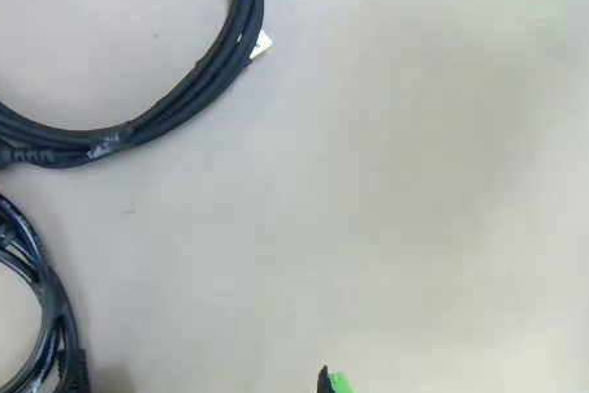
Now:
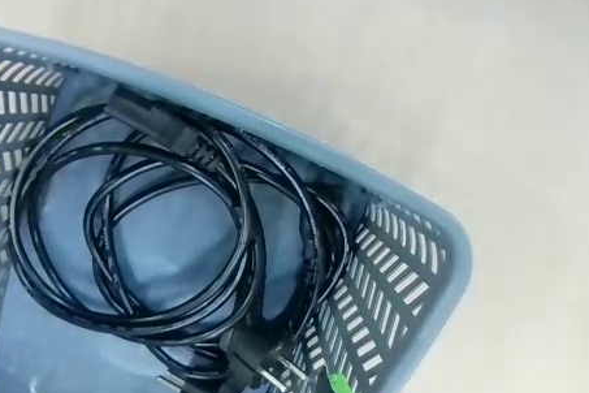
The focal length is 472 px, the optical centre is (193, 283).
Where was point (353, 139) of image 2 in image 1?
out of view
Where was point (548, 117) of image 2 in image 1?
out of view
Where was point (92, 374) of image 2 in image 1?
out of view
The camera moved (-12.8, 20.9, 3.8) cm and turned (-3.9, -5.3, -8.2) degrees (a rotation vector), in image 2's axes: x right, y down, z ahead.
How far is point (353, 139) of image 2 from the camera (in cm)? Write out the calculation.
Match in image 1: out of view, so can't triangulate
Depth: about 25.9 cm
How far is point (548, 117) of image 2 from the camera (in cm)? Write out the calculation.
Match in image 1: out of view, so can't triangulate
Depth: about 23.1 cm
